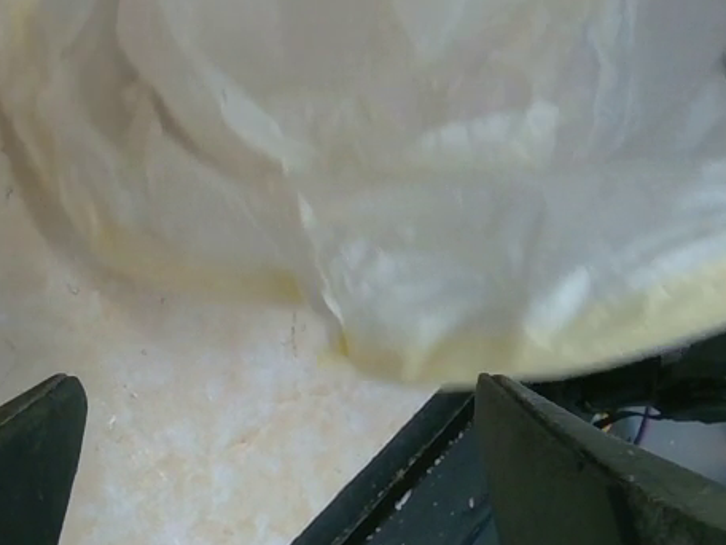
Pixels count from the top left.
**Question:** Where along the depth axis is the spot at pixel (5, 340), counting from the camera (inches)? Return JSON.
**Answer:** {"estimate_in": 11.2}

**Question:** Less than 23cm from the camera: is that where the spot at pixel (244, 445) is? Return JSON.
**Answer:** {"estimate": false}

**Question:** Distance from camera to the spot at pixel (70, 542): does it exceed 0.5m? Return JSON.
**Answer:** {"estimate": false}

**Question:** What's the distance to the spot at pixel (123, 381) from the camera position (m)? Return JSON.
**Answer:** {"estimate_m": 0.319}

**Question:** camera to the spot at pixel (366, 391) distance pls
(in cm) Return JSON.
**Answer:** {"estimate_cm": 43.1}

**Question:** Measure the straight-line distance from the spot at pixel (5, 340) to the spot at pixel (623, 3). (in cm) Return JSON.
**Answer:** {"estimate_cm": 26.7}

